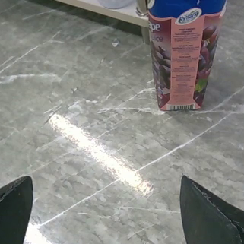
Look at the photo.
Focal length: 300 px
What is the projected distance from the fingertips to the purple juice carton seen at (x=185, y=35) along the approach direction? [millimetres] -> around 188 millimetres
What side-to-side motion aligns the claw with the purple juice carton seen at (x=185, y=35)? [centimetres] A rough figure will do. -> right: 7 centimetres
